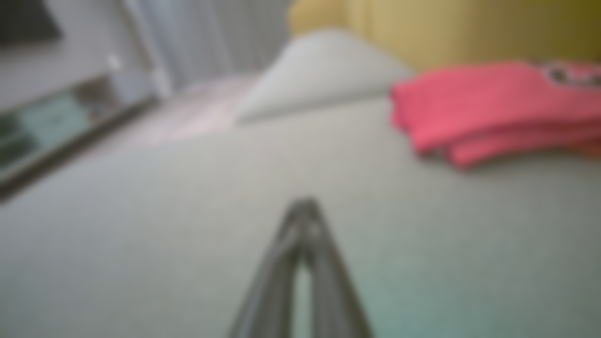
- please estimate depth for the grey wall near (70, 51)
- 210.3cm
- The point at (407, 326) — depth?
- 12.8cm
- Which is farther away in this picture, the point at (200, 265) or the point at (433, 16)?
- the point at (433, 16)
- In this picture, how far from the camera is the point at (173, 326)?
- 15.3cm
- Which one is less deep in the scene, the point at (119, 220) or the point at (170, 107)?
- the point at (119, 220)
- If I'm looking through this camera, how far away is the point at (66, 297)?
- 18.8cm
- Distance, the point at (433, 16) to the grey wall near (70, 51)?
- 311.8cm
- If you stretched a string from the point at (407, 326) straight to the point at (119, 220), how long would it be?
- 29.0cm
